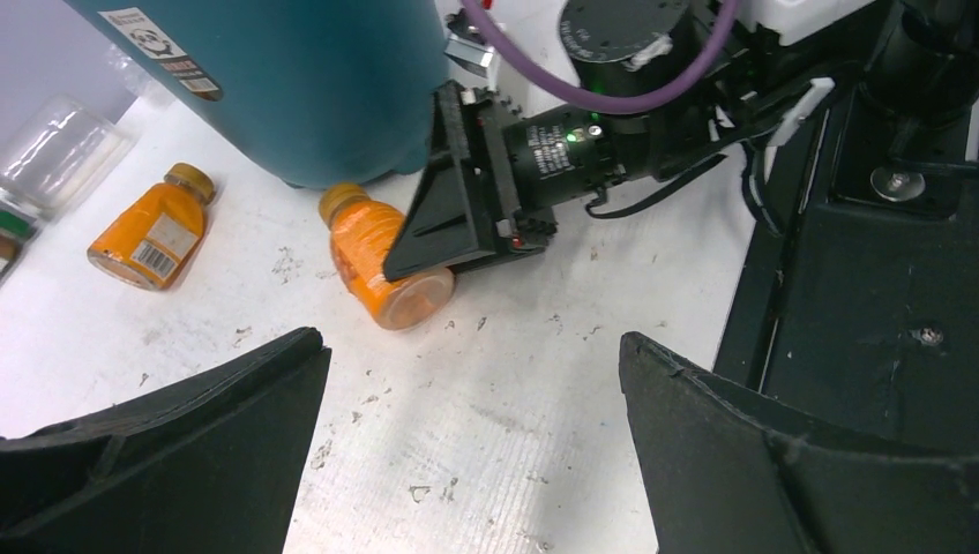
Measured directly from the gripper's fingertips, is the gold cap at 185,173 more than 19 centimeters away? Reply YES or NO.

YES

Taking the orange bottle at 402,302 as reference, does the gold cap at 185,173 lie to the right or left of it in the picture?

left

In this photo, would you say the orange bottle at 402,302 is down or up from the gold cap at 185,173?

down

